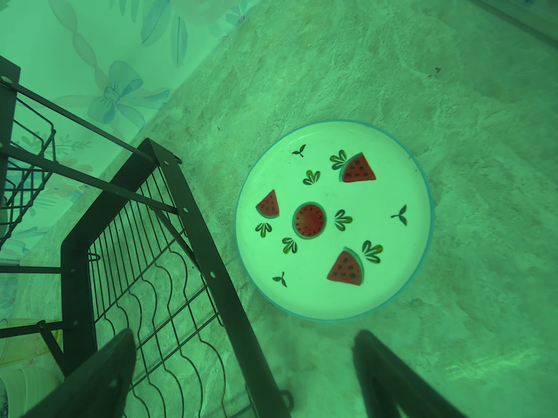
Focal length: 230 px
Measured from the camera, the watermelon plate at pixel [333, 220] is 0.266 m away.
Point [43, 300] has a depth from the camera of 0.508 m.
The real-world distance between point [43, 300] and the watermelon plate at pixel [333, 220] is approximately 0.721 m.
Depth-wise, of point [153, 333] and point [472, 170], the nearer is point [472, 170].
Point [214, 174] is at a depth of 0.367 m.
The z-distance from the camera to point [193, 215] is 0.309 m.
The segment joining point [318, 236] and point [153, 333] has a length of 0.288 m.
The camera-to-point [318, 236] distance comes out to 0.267 m.
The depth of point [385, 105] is 0.283 m.
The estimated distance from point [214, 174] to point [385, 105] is 0.244 m.
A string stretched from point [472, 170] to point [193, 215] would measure 0.300 m.
